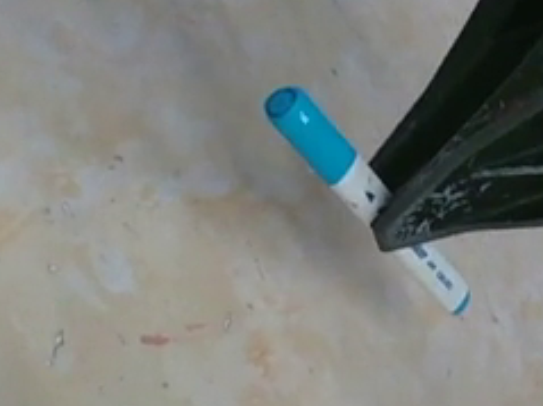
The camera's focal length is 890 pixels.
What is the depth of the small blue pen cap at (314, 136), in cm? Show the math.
Physical size: about 2.9 cm
Opposite edges: (275, 93), (345, 171)
Apparent size = sqrt((345 - 275)^2 + (171 - 93)^2) = 105 px
Depth = focal length * physical size / apparent size = 890 * 2.9 / 105 = 24.6 cm
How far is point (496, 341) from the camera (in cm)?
41.1
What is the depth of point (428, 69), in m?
0.453
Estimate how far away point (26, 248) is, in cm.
22.3
